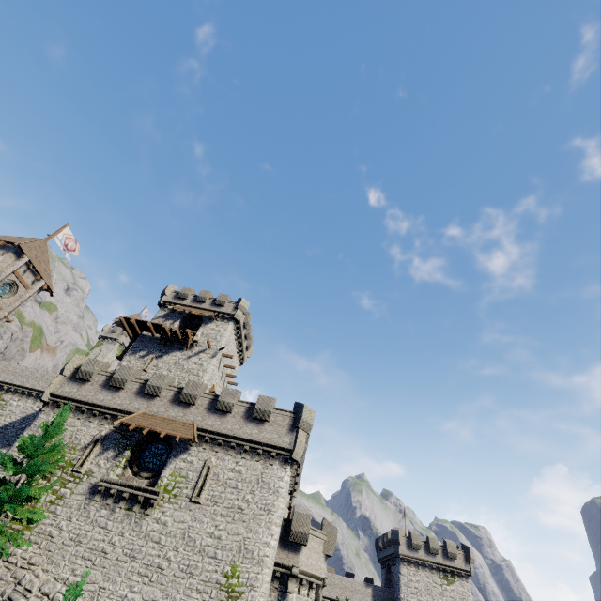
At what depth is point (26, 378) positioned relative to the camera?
3834 cm

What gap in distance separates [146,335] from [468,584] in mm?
54609

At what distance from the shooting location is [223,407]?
76.8 ft

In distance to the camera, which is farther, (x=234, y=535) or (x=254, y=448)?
(x=254, y=448)

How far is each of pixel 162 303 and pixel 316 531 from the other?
29937 millimetres

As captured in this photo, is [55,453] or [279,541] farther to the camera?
[279,541]

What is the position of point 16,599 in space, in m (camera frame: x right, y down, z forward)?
(-14.71, 15.49, 15.56)

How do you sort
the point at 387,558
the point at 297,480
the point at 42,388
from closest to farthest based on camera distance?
1. the point at 297,480
2. the point at 42,388
3. the point at 387,558

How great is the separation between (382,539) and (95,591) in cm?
4621

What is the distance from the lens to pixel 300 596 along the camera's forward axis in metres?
20.7

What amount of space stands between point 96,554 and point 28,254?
3069 centimetres

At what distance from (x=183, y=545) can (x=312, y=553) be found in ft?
31.9

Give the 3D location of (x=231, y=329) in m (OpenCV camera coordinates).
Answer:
(-8.56, 3.55, 37.28)

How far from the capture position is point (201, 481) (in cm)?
2031

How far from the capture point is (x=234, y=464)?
21.3 meters

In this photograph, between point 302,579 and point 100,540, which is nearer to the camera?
point 100,540

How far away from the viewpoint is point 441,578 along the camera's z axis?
137ft

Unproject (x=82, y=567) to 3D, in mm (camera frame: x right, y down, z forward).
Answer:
(-12397, 15170, 17062)

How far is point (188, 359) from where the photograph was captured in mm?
33406

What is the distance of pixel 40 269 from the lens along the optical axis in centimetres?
3466

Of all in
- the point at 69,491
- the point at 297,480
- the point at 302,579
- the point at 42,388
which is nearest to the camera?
the point at 69,491

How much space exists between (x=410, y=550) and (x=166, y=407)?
4329 cm

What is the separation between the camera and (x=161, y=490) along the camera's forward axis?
19.8 metres
